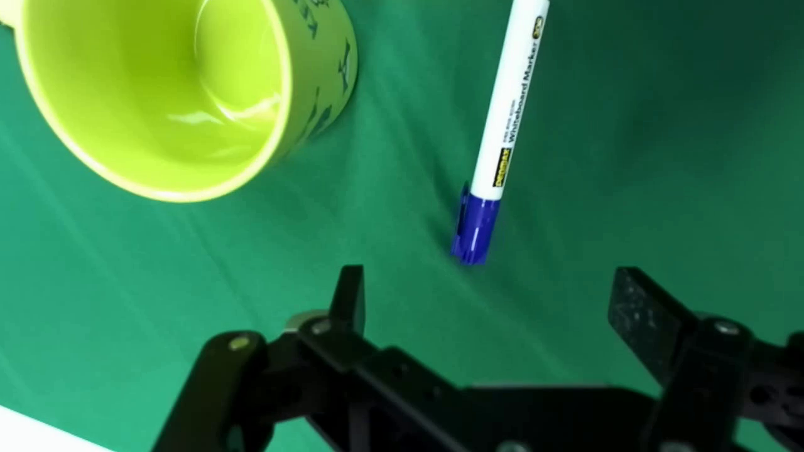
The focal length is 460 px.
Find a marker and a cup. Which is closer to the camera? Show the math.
Marker: at (505, 119), depth ≈ 21.1 cm
Cup: at (320, 82), depth ≈ 16.1 cm
Depths: 16.1 < 21.1
Answer: cup
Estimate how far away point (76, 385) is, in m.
0.326
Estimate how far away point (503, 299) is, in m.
0.259
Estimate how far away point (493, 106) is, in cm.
21.2
